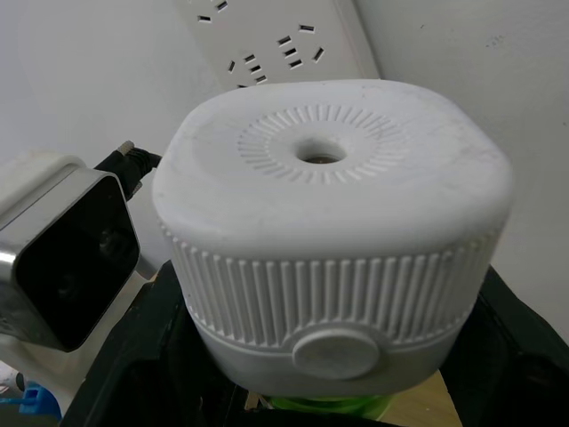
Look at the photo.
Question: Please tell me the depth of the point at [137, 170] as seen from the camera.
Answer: 12.1 centimeters

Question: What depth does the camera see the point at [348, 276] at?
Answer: 6.7 centimeters

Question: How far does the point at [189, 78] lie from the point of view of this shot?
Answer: 28.2 centimeters

